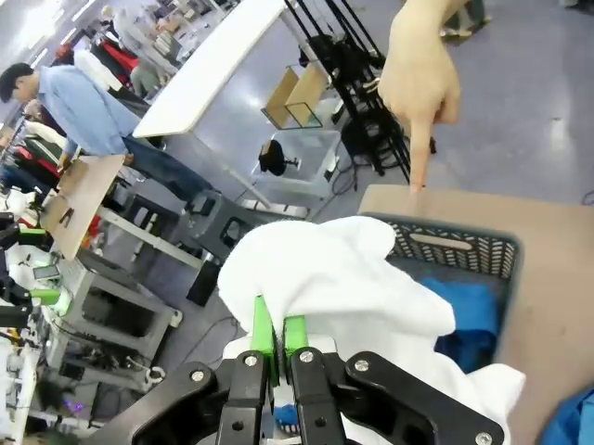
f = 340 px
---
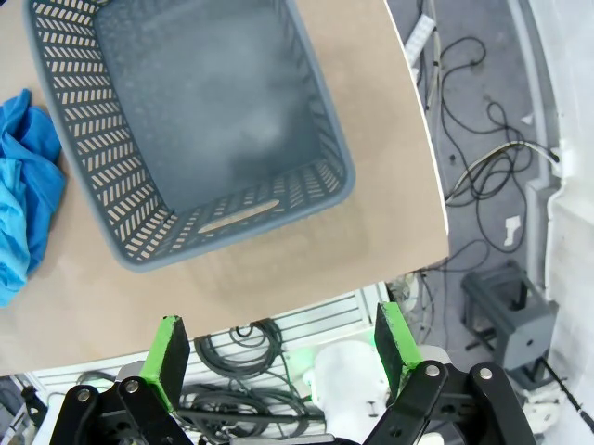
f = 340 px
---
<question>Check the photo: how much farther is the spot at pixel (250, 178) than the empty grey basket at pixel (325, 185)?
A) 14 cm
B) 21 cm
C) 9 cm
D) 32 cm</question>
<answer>C</answer>
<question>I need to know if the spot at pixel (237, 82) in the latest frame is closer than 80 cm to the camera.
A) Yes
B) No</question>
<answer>A</answer>
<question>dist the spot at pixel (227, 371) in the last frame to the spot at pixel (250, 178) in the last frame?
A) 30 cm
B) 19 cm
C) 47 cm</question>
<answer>C</answer>
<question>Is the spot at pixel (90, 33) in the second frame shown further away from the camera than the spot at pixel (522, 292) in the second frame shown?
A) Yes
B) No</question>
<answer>B</answer>
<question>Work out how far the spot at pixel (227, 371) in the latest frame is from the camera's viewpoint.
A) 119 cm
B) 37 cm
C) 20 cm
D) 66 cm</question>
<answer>D</answer>
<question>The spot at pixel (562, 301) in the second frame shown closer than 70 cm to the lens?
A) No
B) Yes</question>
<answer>A</answer>
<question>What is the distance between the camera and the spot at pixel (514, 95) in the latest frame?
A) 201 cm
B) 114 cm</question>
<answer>B</answer>
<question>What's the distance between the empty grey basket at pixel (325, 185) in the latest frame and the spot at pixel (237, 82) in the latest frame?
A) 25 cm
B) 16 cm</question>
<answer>B</answer>
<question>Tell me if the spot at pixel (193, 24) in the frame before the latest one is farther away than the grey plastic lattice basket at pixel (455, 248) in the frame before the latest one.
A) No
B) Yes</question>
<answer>B</answer>
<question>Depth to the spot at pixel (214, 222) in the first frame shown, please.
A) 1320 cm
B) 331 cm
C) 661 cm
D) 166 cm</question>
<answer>D</answer>
